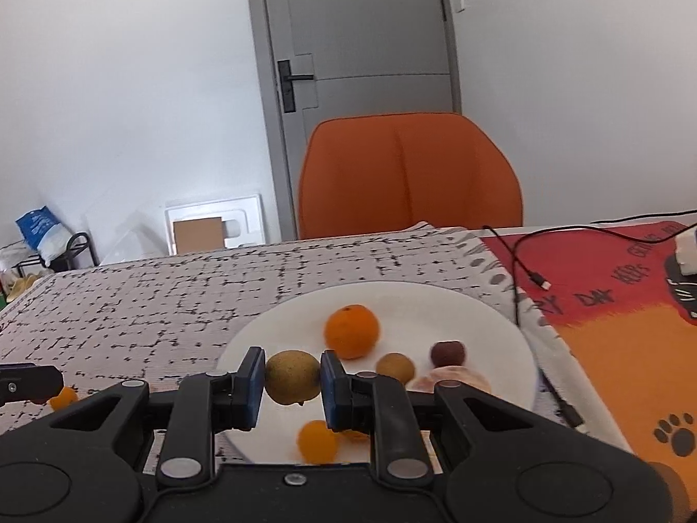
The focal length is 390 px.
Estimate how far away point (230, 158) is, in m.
1.68
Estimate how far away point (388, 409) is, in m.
0.08
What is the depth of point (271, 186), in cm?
172.0
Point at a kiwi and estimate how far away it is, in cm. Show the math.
Pixel: (291, 374)
Opposite edges: (290, 350), (293, 403)
Size in pixels = sqrt((293 - 290)**2 + (403 - 350)**2) = 53 px
Physical size ~ 1.8 cm
Distance = focal length * physical size / size in pixels = 390 * 1.8 / 53 = 13.2 cm
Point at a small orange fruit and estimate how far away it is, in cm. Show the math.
Pixel: (351, 330)
Opposite edges: (333, 313), (371, 350)
Size in pixels = sqrt((371 - 333)**2 + (350 - 313)**2) = 53 px
Physical size ~ 3.9 cm
Distance = focal length * physical size / size in pixels = 390 * 3.9 / 53 = 28.7 cm
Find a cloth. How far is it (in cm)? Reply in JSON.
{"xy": [156, 320], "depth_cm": 37.3}
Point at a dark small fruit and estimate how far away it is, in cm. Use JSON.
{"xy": [446, 353], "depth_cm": 24.3}
